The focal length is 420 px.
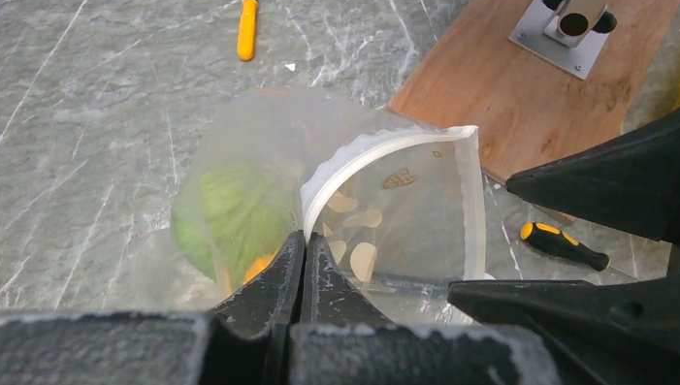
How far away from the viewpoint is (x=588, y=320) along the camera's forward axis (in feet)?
0.44

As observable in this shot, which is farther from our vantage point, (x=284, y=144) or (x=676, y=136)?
(x=284, y=144)

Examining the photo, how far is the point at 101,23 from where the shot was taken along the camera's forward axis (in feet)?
1.54

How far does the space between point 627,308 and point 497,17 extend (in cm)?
47.4

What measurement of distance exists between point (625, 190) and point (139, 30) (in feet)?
1.61

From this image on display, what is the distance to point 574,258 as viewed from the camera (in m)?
0.40

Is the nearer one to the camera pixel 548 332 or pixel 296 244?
pixel 296 244

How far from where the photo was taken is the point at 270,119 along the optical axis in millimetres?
440

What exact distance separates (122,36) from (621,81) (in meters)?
0.58

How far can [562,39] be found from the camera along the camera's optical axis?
19.66 inches

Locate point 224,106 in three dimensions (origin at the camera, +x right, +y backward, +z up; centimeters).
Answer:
(-12.4, -44.4, 9.2)

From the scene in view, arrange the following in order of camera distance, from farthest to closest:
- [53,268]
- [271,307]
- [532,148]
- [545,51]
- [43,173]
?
1. [545,51]
2. [532,148]
3. [43,173]
4. [53,268]
5. [271,307]

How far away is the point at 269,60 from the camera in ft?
1.55

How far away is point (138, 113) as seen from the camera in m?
0.43

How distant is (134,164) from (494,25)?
0.44 meters

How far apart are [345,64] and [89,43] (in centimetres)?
29.0

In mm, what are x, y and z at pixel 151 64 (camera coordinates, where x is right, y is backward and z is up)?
(-209, -456, 142)

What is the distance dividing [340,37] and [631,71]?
13.76 inches

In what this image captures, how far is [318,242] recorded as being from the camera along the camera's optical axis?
0.13 metres

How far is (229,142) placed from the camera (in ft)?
1.40

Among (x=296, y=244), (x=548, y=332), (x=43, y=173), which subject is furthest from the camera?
(x=43, y=173)

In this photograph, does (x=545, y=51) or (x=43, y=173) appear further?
(x=545, y=51)

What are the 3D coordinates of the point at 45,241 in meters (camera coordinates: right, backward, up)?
(-0.268, -0.369, -0.045)
